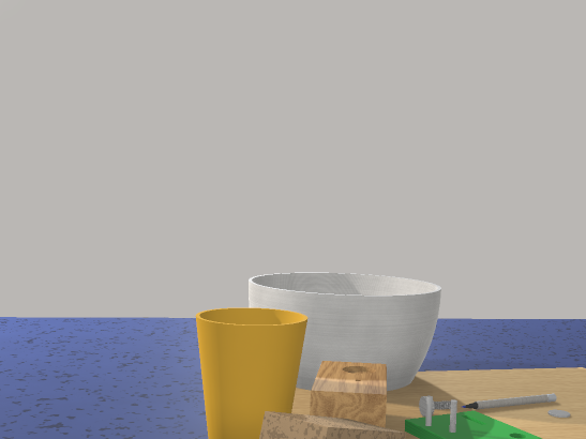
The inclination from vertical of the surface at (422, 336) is 13 degrees.
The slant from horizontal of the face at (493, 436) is 0 degrees.
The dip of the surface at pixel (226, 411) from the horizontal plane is 82 degrees.
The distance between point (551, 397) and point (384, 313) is 0.20 m.
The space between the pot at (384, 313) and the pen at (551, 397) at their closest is 0.08 m.
